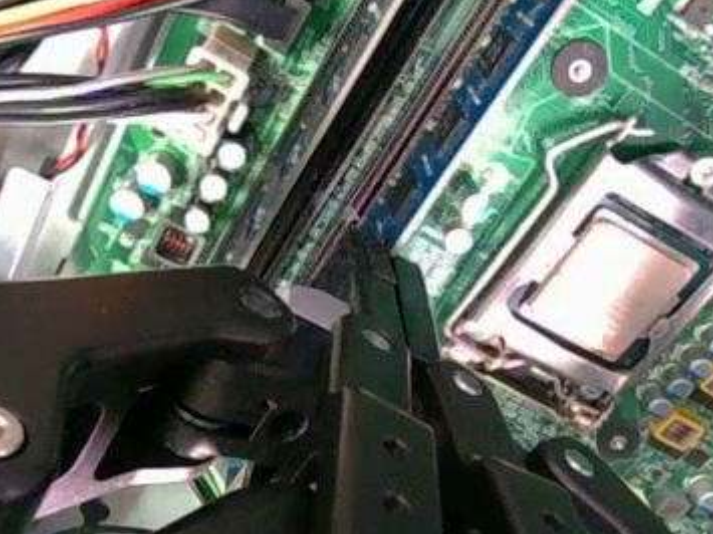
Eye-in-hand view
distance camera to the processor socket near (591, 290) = 19 centimetres
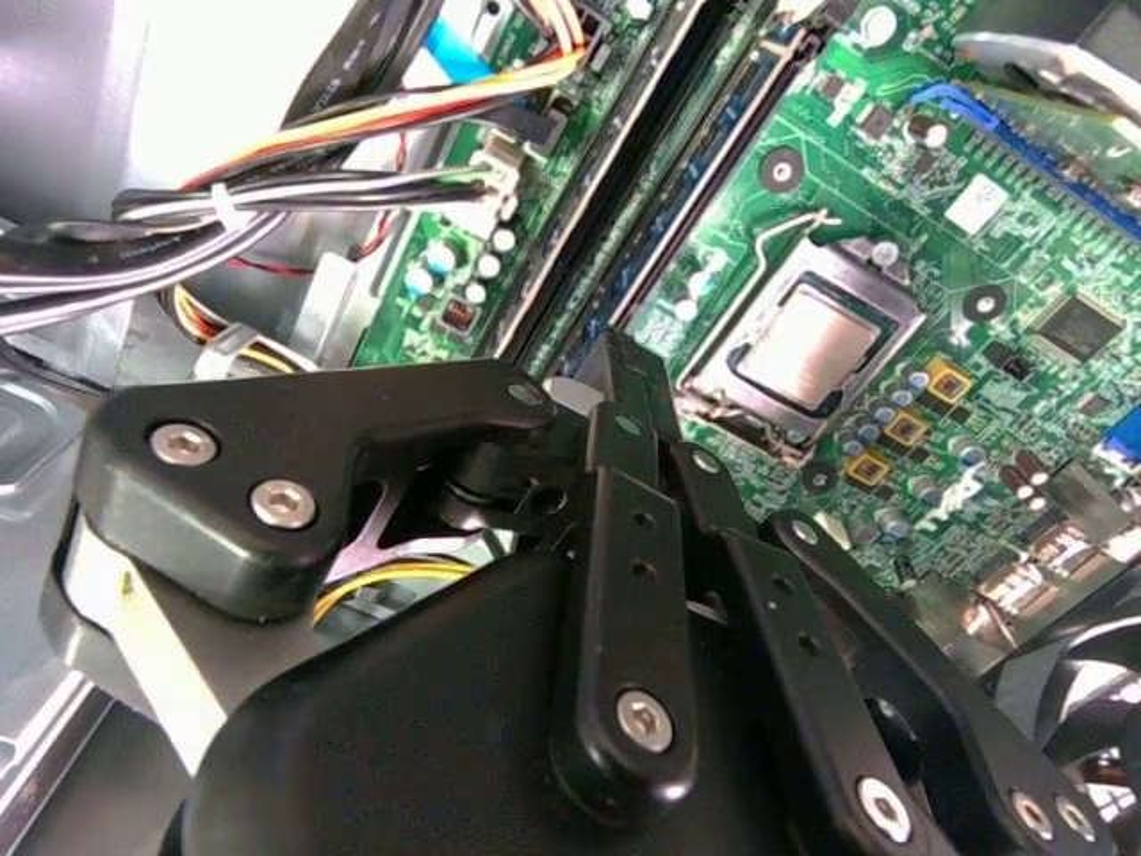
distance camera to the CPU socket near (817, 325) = 21 centimetres
